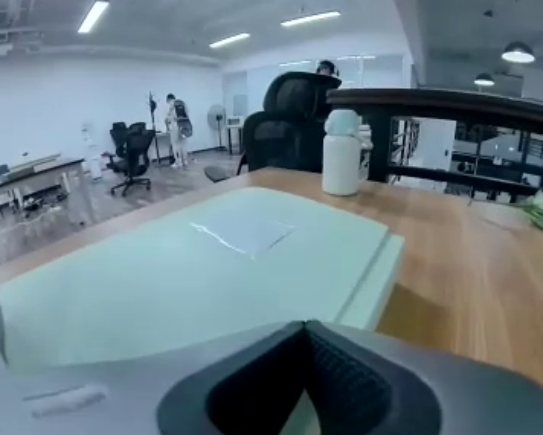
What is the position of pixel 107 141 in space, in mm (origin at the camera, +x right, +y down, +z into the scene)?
(-3721, -1648, 4568)

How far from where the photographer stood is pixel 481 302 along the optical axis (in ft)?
0.583

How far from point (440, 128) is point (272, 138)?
236.26 inches

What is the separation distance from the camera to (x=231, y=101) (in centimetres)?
641.2

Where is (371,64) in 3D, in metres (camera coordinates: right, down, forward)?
(2.117, -3.370, 4.150)

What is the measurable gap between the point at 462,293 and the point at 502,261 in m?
0.118

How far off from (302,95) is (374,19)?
4.895 meters

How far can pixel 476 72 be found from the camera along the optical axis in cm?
349.2

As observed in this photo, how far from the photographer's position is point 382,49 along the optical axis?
12.504 ft

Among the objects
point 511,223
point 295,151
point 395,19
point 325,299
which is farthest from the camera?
point 395,19

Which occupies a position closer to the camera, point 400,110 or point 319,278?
point 319,278

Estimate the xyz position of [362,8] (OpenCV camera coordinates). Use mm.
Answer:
(1723, -4294, 3436)

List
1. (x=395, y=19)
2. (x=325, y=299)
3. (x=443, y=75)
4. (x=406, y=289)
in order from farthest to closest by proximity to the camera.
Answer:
1. (x=443, y=75)
2. (x=395, y=19)
3. (x=406, y=289)
4. (x=325, y=299)

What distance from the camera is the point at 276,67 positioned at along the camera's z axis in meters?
5.338

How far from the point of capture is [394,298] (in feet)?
0.687

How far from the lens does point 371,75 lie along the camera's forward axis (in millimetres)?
4264

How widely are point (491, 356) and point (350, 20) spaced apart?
581.2 centimetres

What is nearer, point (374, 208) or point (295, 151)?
point (374, 208)

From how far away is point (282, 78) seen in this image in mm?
765

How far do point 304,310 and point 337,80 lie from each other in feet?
3.090

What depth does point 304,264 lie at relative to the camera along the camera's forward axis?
0.169 metres

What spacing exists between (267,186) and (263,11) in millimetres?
5917

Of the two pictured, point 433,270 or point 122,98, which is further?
point 122,98
